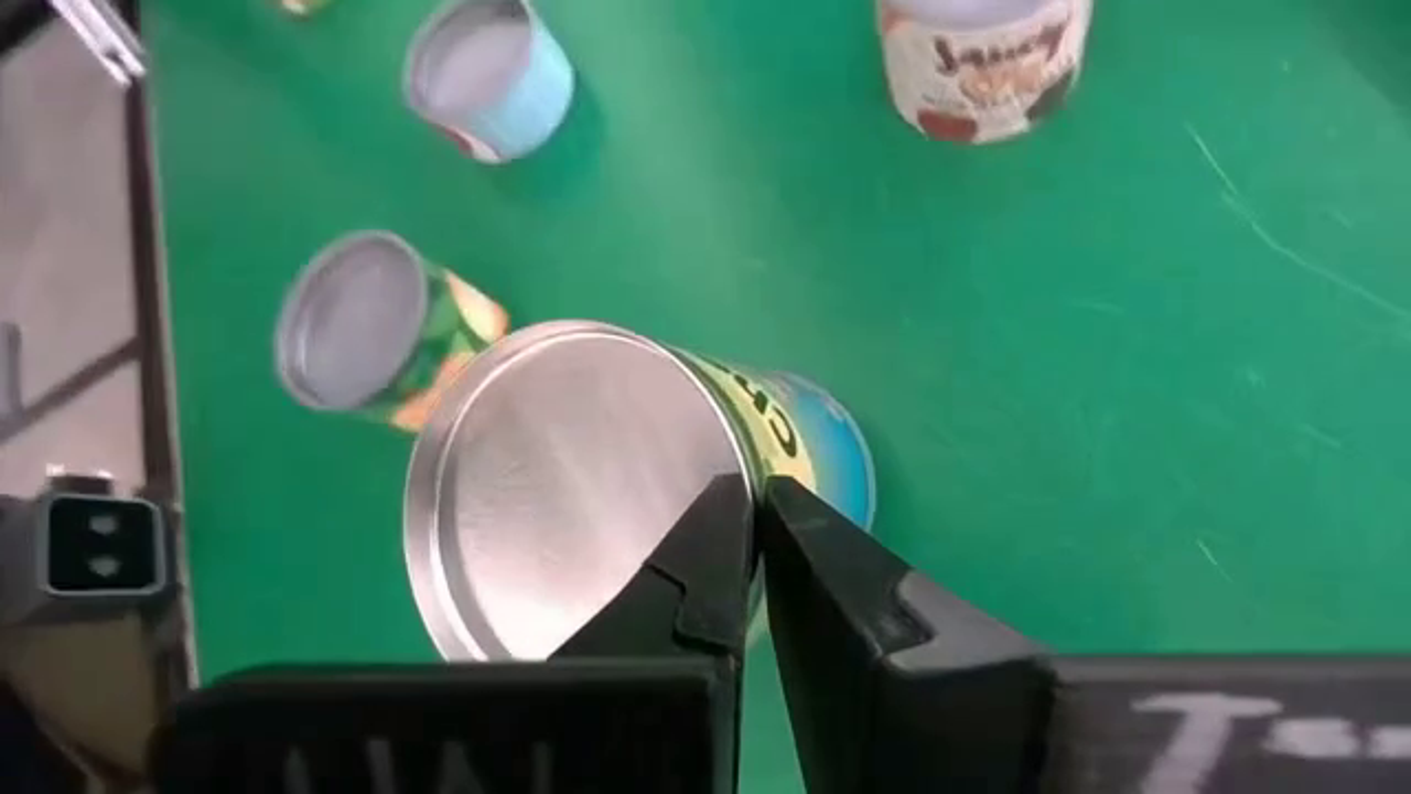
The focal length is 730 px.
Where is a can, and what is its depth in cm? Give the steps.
Position in the image: (389, 323)
Endpoints: (332, 408), (429, 264)
Size in the image = √((429 − 332)² + (408 − 264)²) = 174 px
True size ≈ 5.6 cm
Depth = focal length × true size / size in the image = 730 × 5.6 / 174 = 23.5 cm
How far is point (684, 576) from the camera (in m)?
0.07
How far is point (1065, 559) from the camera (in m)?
0.20
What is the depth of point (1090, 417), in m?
0.21
